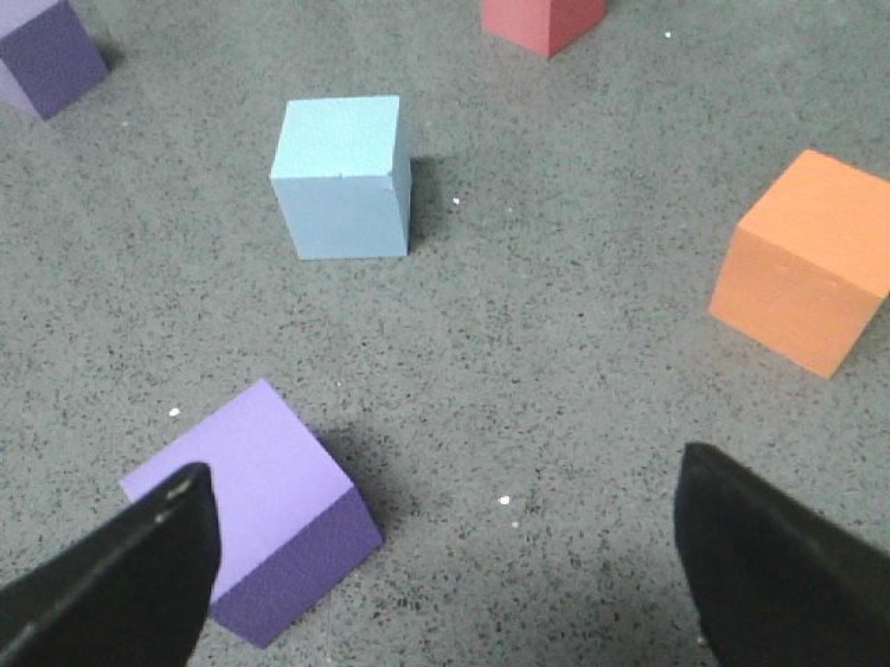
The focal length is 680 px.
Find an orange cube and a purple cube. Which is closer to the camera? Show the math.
Orange cube: pixel (803, 263), depth ≈ 27.4 cm
Purple cube: pixel (257, 507), depth ≈ 23.4 cm
Comparison: 23.4 < 27.4
Closer: purple cube
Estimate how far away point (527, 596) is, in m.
0.268
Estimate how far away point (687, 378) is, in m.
0.315
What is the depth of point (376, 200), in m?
0.342
